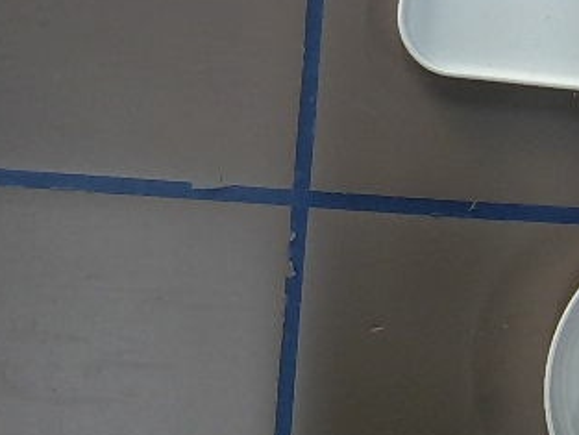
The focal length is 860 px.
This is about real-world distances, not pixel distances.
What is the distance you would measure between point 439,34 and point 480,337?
0.587ft

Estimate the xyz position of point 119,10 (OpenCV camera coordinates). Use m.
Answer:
(-0.099, -0.120, 0.502)

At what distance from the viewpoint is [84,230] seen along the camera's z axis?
50.5cm

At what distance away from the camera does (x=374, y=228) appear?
19.87 inches

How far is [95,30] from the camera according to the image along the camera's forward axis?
0.502m

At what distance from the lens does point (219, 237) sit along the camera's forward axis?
0.505 metres

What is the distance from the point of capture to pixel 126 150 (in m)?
0.504

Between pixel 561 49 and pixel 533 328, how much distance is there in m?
0.163

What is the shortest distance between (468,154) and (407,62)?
0.212 ft

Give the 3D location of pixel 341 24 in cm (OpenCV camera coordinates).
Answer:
(3.0, -11.2, 50.2)

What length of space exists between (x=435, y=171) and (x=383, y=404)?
0.142 metres

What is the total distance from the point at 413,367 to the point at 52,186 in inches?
9.40

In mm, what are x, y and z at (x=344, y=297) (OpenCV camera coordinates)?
(33, 47, 505)

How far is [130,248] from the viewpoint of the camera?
0.505 meters

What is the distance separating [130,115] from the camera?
503 mm

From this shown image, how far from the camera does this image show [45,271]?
505 millimetres

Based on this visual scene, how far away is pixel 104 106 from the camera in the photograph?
50.3 centimetres

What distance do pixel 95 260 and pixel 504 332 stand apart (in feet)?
0.806
